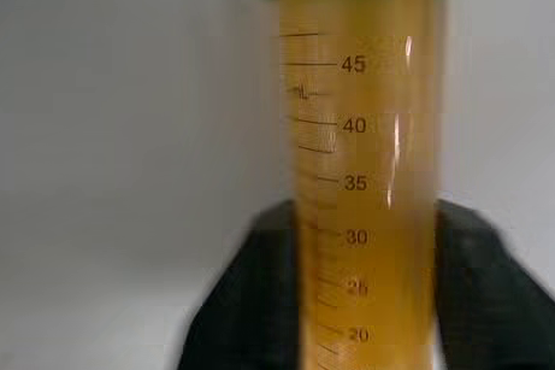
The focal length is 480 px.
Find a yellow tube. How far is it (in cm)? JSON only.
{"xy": [361, 51], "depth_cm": 7.2}
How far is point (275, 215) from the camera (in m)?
0.090
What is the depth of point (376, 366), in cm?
9.1
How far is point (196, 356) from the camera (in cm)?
6.3
